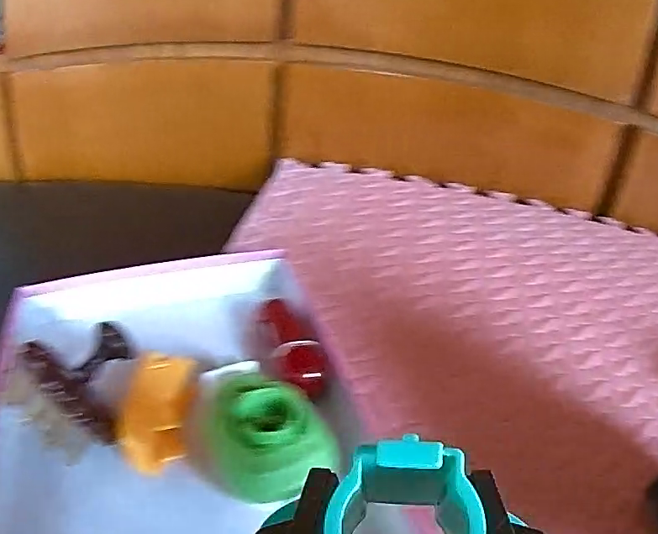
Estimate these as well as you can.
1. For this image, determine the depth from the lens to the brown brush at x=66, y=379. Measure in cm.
21.1cm
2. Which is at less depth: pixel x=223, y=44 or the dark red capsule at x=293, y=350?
the dark red capsule at x=293, y=350
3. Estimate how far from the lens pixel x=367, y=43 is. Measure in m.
0.495m
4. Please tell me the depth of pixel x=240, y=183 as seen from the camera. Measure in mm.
603mm
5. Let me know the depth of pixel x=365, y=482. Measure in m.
0.102m
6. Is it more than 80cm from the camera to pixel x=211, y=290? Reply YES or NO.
NO
